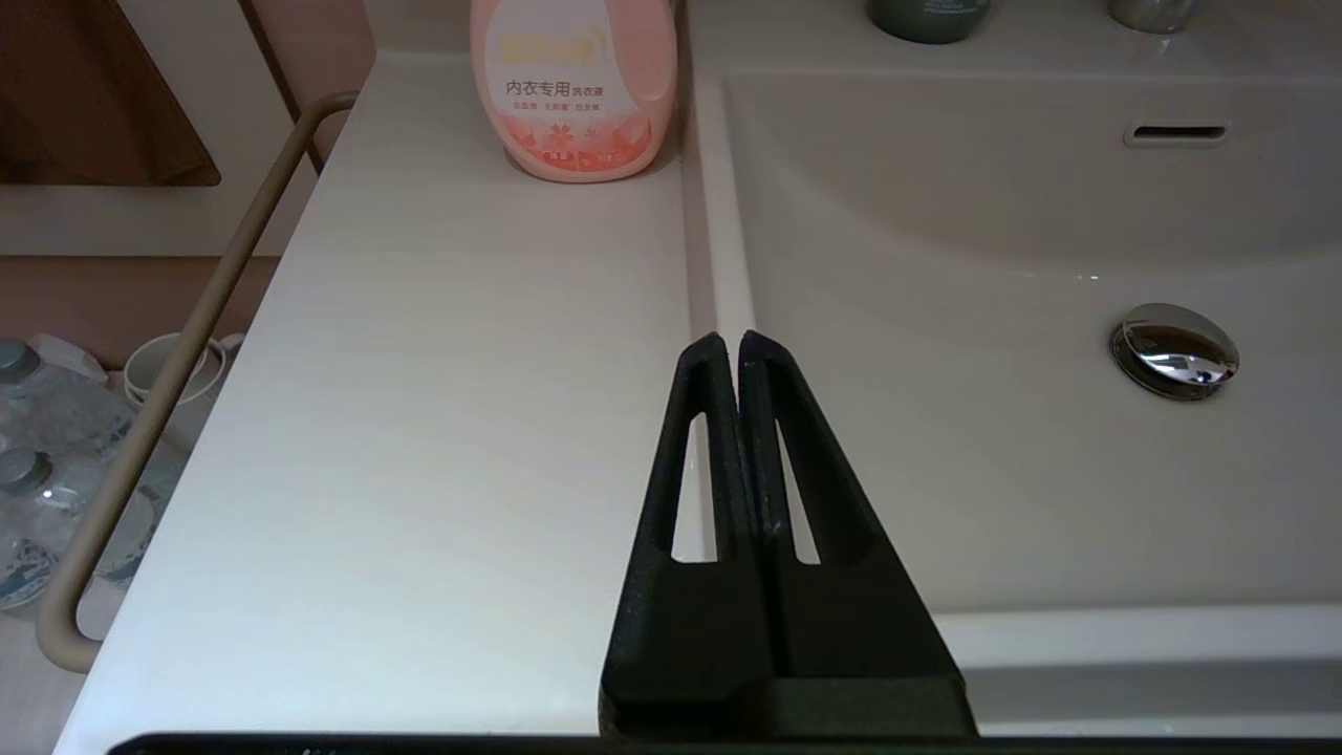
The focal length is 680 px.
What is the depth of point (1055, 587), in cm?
33.6
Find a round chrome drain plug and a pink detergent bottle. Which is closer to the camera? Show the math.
Round chrome drain plug: pixel (1176, 354), depth ≈ 41.7 cm
Pink detergent bottle: pixel (570, 56), depth ≈ 37.6 cm
Comparison: 37.6 < 41.7
Answer: pink detergent bottle
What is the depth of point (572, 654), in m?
0.273
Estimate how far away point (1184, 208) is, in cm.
47.4
